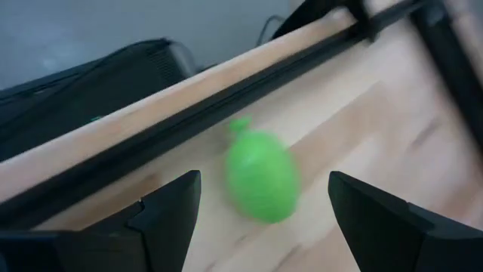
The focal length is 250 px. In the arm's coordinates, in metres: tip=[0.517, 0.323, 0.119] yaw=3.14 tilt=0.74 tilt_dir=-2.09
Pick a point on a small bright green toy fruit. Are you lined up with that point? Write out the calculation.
Small bright green toy fruit: at (262, 176)
Where the gripper would land if lowered straight down: (209, 192)
Gap right in the picture: about 0.023 m
Gap up in the picture: about 0.008 m
Picture right, in the arm's axes = (cos(yaw), sin(yaw)) = (cos(3.14), sin(3.14)) = (-1.000, 0.002)
Picture up, in the arm's axes = (-sin(yaw), cos(yaw)) = (-0.002, -1.000)
Move = gap right * picture right + gap up * picture up = 0.023 * (-1.000, 0.002) + 0.008 * (-0.002, -1.000) = (-0.023, -0.008) m
New position = tip + move = (0.517, 0.323) + (-0.023, -0.008) = (0.494, 0.315) m
Distance to move = sqrt((-0.023)^2 + (-0.008)^2) = 0.024 m
Lined up (within 0.02 m)? 0.024 >= 0.02, so no
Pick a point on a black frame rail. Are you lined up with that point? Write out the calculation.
Black frame rail: at (41, 202)
Where the gripper would land if lowered straight down: (209, 192)
Gap right in the picture: about -0.101 m
Gap up in the picture: about -0.009 m
Picture right, in the arm's axes = (cos(yaw), sin(yaw)) = (cos(3.14), sin(3.14)) = (-1.000, 0.002)
Picture up, in the arm's axes = (-sin(yaw), cos(yaw)) = (-0.002, -1.000)
Move = gap right * picture right + gap up * picture up = -0.101 * (-1.000, 0.002) + (-0.009) * (-0.002, -1.000) = (0.101, 0.009) m
New position = tip + move = (0.517, 0.323) + (0.101, 0.009) = (0.618, 0.332) m
Distance to move = sqrt(0.101^2 + 0.009^2) = 0.101 m
Lined up (within 0.02 m)? 0.101 >= 0.02, so no
